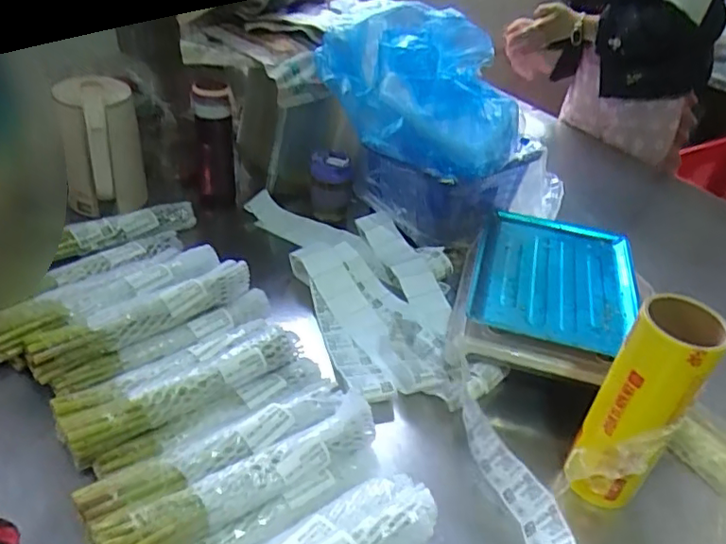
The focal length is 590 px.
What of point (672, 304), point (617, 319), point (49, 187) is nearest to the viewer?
point (672, 304)

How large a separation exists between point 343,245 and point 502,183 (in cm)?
30.8

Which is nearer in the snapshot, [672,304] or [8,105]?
[672,304]

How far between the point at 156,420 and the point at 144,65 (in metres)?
0.754

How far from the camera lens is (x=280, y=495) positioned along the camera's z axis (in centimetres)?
62.0

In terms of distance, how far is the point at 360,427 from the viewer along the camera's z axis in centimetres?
68.2

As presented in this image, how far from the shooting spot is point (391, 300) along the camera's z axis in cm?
96.6

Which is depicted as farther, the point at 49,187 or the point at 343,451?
the point at 49,187

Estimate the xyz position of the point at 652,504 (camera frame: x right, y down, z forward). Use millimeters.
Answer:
(360, 289, 730)

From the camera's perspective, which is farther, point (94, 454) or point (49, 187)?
point (49, 187)

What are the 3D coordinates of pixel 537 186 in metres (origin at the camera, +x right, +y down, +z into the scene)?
(0.355, -0.174, 1.196)

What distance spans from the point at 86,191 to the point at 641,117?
1.150 metres

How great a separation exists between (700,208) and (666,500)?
2.728ft

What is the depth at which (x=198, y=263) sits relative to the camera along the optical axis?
82.9 cm

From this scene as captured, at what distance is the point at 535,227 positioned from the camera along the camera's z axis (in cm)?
100.1

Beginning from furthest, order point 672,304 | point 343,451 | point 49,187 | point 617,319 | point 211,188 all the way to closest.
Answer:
point 211,188
point 49,187
point 617,319
point 343,451
point 672,304

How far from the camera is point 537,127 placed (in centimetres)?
146.2

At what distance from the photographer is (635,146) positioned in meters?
1.372

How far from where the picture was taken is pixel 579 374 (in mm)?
803

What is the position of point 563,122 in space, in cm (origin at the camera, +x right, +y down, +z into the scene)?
(48.0, -35.8, 140.4)

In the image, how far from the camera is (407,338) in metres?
0.878

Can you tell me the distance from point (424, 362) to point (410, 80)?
0.399 m

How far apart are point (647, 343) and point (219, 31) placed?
2.359 feet
